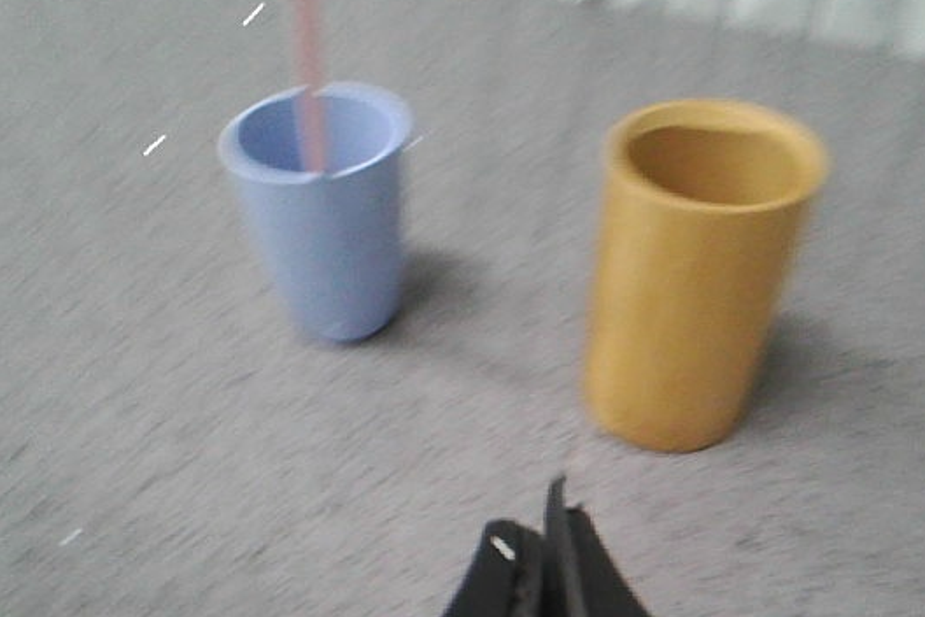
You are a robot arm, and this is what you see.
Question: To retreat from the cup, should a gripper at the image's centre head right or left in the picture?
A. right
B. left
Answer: B

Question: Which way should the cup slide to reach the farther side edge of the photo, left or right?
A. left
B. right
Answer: A

